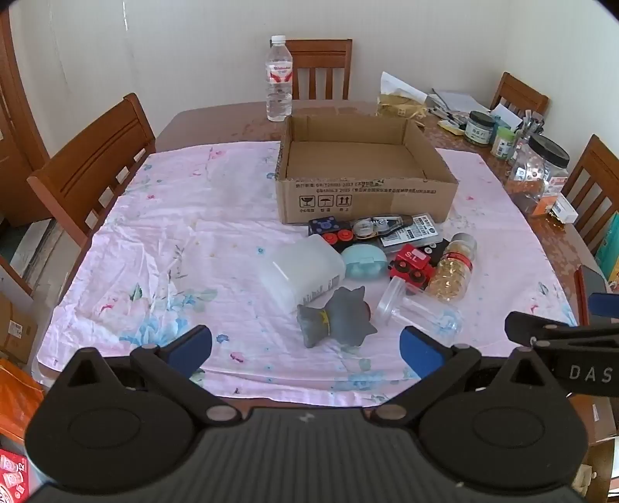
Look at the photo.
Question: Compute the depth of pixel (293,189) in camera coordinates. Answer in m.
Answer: It's roughly 0.356 meters from the lens.

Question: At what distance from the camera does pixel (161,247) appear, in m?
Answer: It's 0.373 meters away.

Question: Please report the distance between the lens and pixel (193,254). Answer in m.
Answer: That's 0.369 meters.

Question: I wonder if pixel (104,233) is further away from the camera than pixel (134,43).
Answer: no

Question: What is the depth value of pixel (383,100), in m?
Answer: About 0.641 meters.

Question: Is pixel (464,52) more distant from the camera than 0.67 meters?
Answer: yes

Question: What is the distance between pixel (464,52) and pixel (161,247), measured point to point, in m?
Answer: Looks like 1.692 meters.

